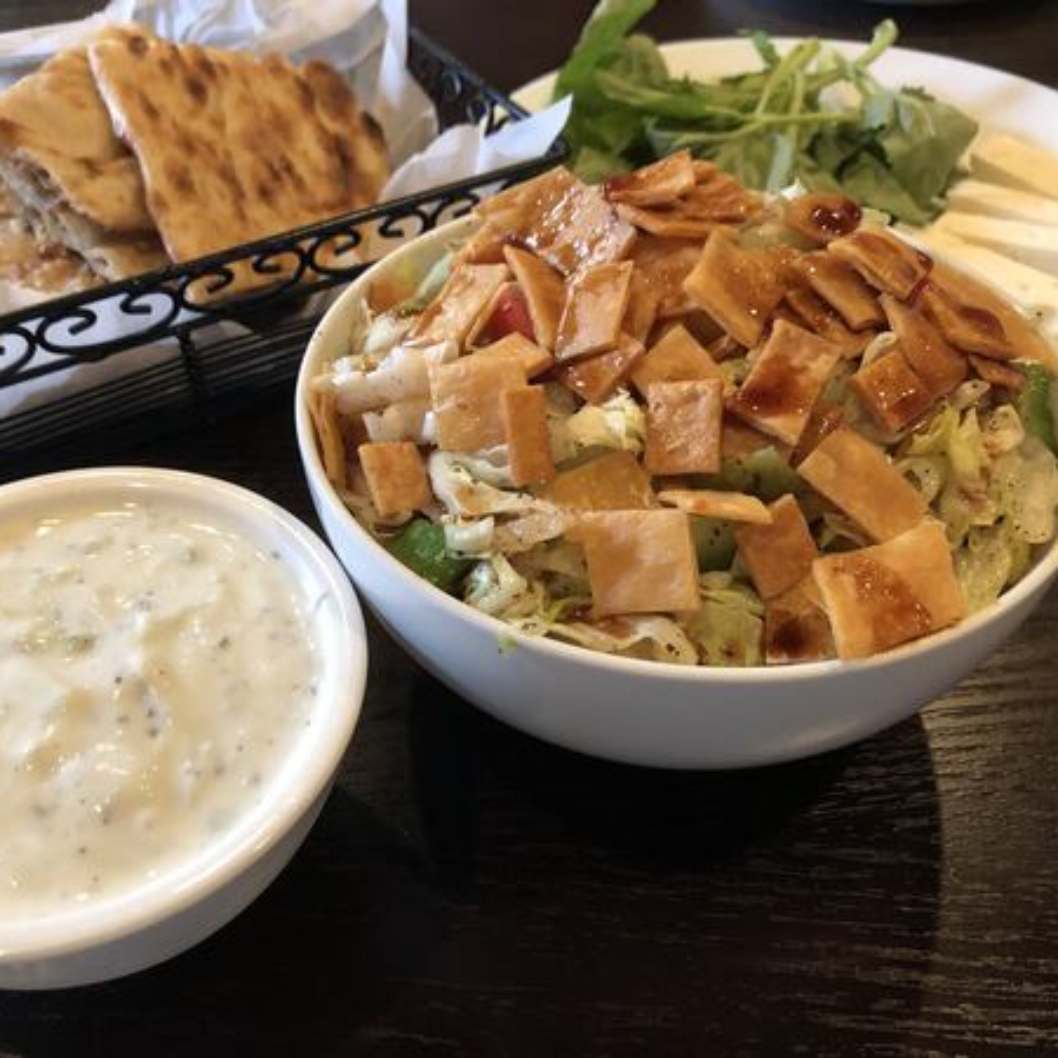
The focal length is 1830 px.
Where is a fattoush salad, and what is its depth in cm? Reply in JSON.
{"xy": [694, 419], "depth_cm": 41.7}
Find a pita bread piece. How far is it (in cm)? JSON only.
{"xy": [236, 142], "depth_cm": 59.0}
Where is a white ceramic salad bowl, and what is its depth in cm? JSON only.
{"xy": [671, 692], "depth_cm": 37.9}
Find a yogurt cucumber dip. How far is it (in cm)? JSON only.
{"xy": [52, 711], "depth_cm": 40.1}
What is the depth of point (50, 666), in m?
0.413
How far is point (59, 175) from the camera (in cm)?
54.6
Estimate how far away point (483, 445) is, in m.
0.420
